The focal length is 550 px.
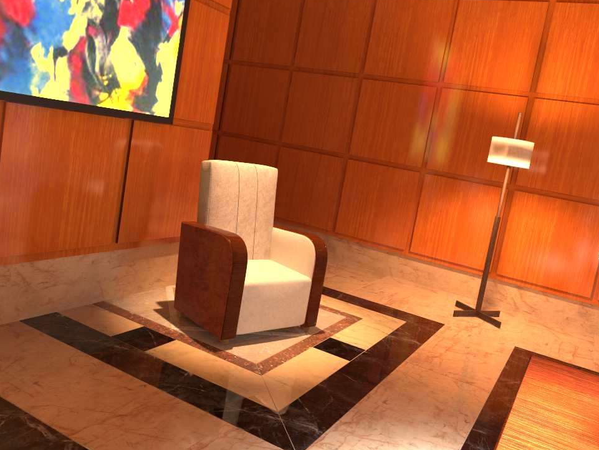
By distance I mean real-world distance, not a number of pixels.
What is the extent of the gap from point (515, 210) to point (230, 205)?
2699 mm

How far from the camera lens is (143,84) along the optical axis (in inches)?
124

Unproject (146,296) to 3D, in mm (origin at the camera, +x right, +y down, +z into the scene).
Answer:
(-1003, 464, 3637)

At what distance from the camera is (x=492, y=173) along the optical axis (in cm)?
487

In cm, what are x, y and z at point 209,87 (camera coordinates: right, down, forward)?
(-62, -95, 375)

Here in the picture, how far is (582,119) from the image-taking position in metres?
4.51

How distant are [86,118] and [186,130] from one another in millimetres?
813

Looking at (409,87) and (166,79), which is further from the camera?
(409,87)

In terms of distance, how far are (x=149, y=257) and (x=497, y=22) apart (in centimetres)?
355

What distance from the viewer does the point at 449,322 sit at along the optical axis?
4222 millimetres

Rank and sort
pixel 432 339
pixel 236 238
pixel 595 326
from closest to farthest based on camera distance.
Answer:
pixel 236 238
pixel 432 339
pixel 595 326

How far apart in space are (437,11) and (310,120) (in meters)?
1.60

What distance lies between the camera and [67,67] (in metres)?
2.69

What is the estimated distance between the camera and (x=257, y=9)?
5910mm

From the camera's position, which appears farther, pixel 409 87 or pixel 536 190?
pixel 409 87

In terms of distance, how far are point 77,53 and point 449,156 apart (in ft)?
11.2

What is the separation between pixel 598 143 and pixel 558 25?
3.42ft

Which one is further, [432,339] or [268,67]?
[268,67]

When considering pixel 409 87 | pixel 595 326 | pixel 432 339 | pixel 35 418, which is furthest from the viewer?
pixel 409 87

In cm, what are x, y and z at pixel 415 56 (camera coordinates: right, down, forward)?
(109, -158, 513)

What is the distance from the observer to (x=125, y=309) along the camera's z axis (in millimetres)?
3343

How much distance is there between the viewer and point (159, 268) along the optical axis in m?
3.80

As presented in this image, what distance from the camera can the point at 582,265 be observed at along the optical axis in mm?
4584
